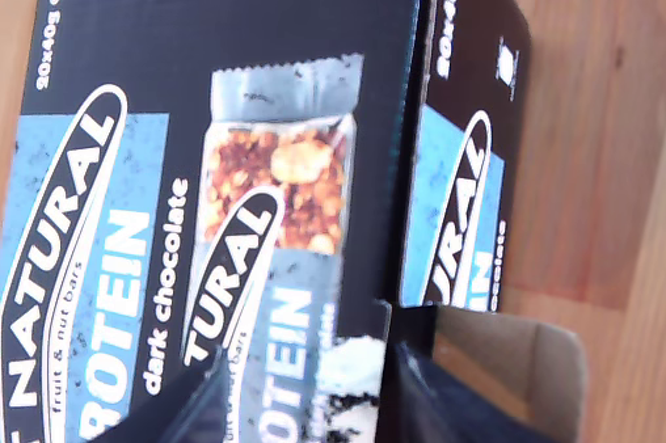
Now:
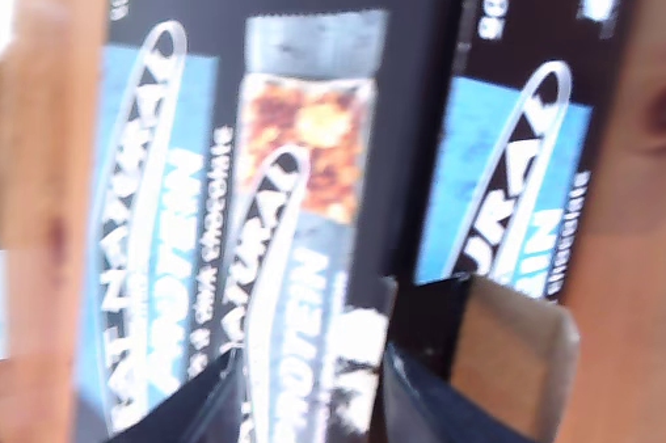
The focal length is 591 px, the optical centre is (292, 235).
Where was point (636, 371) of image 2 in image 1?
hidden
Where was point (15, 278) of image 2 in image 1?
out of view
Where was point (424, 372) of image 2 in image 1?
on the gripper
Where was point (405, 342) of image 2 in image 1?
moved
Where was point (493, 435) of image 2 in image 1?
on the gripper
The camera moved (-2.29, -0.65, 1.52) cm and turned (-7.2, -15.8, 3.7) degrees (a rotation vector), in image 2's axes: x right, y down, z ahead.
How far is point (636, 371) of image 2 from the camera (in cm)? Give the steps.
In image 1: hidden, so can't triangulate
Estimated depth ≈ 19.6 cm
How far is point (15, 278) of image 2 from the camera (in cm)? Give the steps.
In image 1: out of view, so can't triangulate
Estimated depth ≈ 50.3 cm
